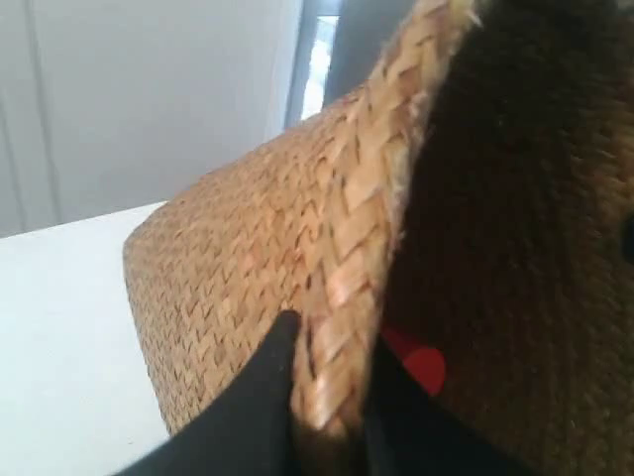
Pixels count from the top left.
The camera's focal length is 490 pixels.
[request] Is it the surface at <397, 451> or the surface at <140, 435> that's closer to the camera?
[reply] The surface at <397, 451>
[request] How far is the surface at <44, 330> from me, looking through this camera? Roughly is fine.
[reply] 49 cm
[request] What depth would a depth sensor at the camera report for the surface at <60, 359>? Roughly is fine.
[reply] 47 cm
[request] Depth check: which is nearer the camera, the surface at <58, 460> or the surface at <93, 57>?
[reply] The surface at <58, 460>
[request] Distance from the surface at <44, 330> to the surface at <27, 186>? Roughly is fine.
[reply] 20 cm
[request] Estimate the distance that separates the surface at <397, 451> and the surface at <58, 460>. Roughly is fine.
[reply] 42 cm
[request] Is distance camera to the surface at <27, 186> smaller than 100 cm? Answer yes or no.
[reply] Yes
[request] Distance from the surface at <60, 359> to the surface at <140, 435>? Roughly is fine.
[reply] 12 cm
